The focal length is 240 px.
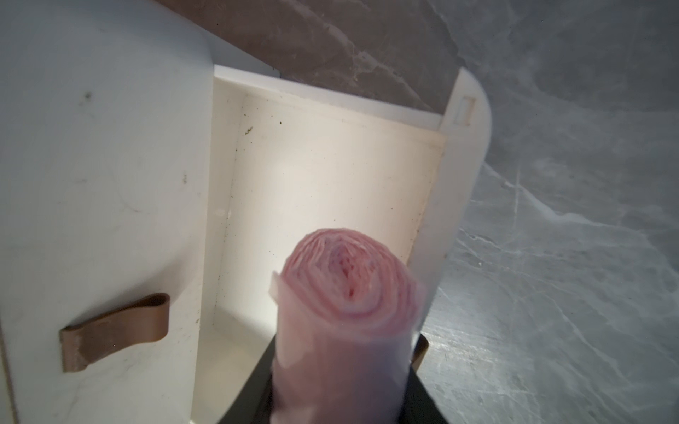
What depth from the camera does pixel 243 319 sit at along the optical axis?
9.67 inches

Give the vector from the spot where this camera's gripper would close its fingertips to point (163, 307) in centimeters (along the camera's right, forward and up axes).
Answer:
(-8.5, 2.3, 0.4)

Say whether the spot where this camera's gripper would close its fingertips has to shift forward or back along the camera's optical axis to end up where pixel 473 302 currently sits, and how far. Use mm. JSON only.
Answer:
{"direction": "forward", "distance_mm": 64}

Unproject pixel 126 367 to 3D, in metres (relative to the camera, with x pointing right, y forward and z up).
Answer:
(-0.105, 0.122, -0.077)

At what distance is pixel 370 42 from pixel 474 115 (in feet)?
0.37

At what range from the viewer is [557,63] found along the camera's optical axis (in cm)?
12.6

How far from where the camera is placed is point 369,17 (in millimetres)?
160

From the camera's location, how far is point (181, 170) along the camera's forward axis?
0.398 ft

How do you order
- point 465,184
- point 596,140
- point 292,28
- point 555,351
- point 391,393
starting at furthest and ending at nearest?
point 292,28, point 555,351, point 596,140, point 465,184, point 391,393

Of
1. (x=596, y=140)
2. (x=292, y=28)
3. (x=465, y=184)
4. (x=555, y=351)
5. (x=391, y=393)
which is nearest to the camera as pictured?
(x=391, y=393)

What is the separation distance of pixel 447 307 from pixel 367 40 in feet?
0.60

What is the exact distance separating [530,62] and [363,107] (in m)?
0.11

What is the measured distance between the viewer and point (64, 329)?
0.09 meters

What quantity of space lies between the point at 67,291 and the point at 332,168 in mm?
148

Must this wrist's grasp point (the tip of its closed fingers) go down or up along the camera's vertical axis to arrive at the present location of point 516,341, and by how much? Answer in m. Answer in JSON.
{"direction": "down", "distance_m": 0.030}

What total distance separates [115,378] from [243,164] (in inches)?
6.01

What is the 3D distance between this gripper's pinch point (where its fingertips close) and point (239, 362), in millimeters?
192

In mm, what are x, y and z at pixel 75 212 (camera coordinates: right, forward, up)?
(-95, 88, -2)

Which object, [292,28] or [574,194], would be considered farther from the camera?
[292,28]

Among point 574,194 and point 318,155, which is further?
point 318,155

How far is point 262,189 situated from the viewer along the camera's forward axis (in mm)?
210

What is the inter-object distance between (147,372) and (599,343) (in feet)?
0.84

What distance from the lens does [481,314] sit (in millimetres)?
158

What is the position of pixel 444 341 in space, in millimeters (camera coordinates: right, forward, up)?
(81, 171, -90)

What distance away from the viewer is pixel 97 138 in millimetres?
89

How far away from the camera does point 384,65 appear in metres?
0.16
